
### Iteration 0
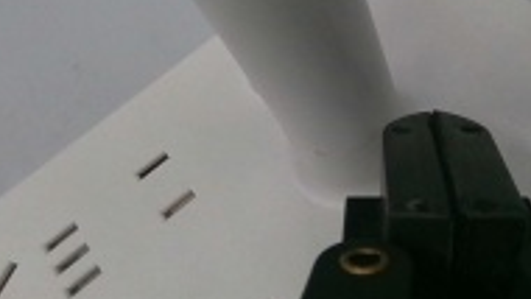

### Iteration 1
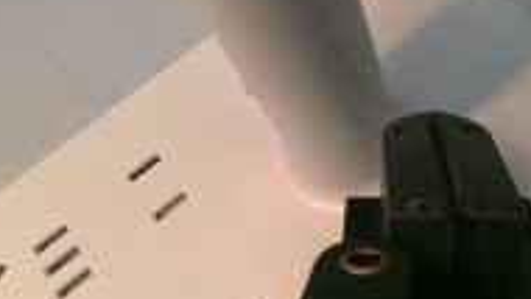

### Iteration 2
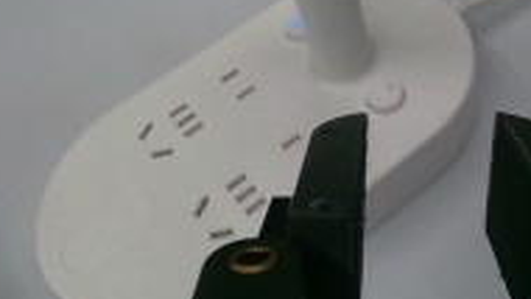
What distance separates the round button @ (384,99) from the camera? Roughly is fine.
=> about 218 millimetres
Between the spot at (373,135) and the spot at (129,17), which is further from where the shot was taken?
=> the spot at (129,17)
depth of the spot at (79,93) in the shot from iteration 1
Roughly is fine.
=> about 204 millimetres
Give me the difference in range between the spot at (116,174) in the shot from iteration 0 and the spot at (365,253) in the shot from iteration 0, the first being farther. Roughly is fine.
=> about 76 millimetres
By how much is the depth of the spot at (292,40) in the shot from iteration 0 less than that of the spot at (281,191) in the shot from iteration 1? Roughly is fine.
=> 43 millimetres
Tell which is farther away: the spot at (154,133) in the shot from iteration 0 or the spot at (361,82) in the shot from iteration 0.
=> the spot at (154,133) in the shot from iteration 0
